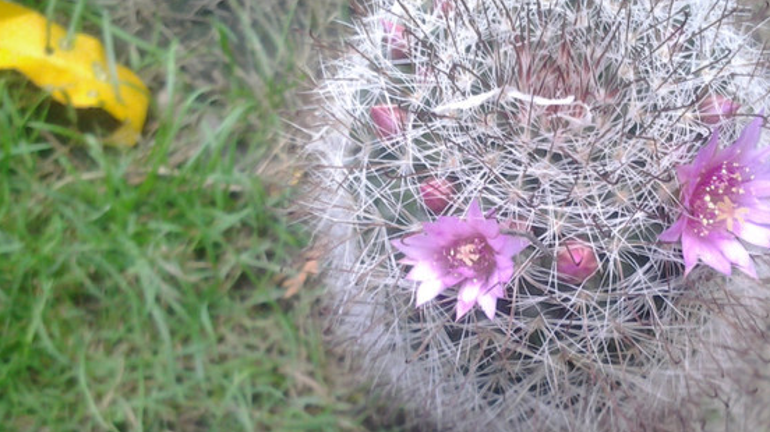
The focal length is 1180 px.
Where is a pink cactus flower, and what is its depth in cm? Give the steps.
Pixel: (730, 204)
Endpoints: (688, 273), (760, 119)
Size in the image = √((760 − 688)² + (273 − 119)²) = 170 px
Physical size ≈ 2.9 cm
Distance = focal length × physical size / size in the image = 1180 × 2.9 / 170 = 20.1 cm
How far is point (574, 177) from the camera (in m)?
0.202
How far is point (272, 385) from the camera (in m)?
0.315
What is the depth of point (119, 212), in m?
0.312
